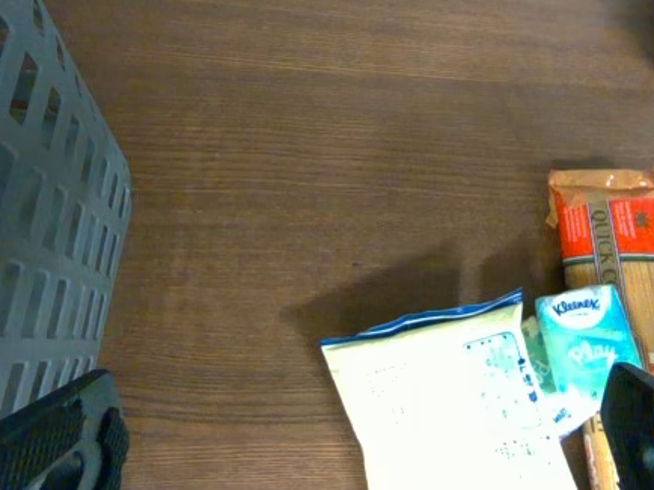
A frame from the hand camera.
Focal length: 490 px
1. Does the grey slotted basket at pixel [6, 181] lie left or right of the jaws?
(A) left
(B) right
(A)
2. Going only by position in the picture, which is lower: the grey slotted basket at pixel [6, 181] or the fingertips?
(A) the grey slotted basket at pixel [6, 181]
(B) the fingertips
(B)
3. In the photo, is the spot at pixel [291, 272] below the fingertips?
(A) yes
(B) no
(B)
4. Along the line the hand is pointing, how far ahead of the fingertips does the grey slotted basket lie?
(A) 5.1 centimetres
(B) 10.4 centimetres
(B)
